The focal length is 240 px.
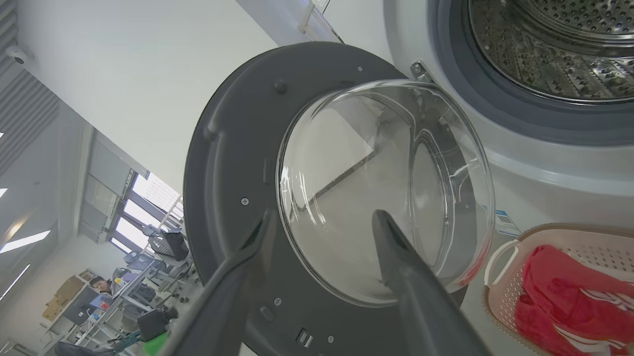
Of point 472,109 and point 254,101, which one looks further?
point 472,109

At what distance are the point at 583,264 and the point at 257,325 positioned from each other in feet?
1.654

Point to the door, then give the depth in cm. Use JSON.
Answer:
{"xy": [237, 163], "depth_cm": 23.3}

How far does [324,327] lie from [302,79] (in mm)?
271

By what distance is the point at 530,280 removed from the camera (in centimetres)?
39.6

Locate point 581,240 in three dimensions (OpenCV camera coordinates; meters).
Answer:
(0.435, 0.104, 0.371)

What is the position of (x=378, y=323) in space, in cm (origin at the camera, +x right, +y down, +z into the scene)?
(7.2, 16.6, 27.0)

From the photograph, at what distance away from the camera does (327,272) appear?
0.254 meters

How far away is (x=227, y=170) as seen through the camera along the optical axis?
0.227 metres

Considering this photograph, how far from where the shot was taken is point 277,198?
0.246 metres

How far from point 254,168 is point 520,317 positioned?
1.653 feet

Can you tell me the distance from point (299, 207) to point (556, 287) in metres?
0.444

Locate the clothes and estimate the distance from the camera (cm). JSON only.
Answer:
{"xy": [559, 296], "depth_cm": 35.8}

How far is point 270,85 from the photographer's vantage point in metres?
0.264

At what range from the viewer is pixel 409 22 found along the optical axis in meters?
0.366

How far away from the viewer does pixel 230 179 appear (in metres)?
0.227

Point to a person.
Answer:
(99, 286)

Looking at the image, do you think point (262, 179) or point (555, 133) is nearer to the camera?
point (262, 179)

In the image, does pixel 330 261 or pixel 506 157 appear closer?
pixel 330 261

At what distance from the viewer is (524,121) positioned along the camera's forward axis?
1.141ft
